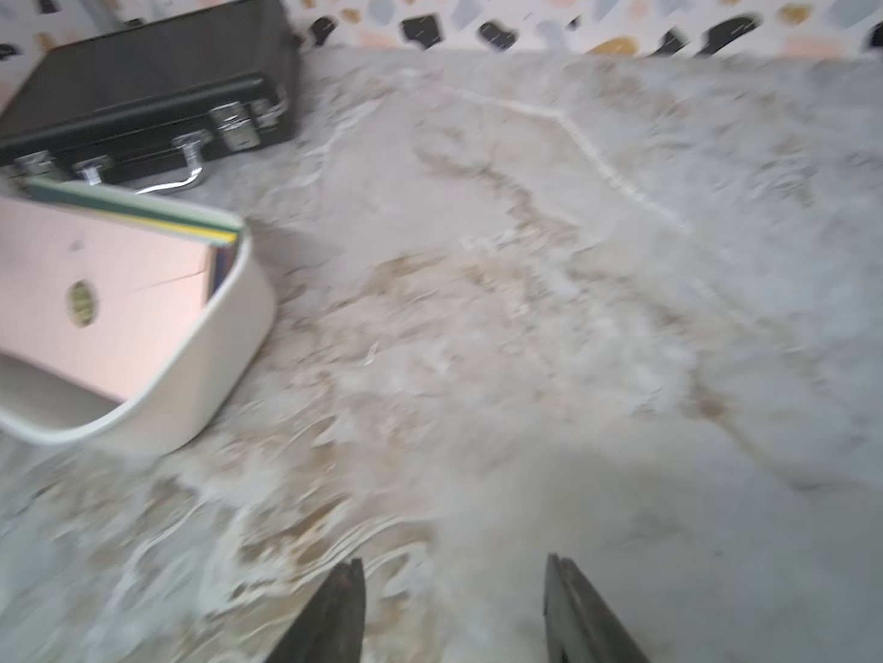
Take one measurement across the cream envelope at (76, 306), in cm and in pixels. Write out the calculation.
True span ≈ 11.7 cm
Endpoints: (57, 374), (104, 216)
Span in pixels = √((104 - 57)² + (374 - 216)²) = 165 px
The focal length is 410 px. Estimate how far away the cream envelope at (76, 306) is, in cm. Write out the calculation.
Distance = focal length × true span / span in pixels = 410 × 11.7 / 165 = 29.1 cm
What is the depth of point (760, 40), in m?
0.41
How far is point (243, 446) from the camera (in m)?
0.26
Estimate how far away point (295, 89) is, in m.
0.46
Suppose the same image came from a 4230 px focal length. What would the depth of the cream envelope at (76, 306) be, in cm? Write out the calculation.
Distance = focal length × true span / span in pixels = 4230 × 11.7 / 165 = 299.9 cm
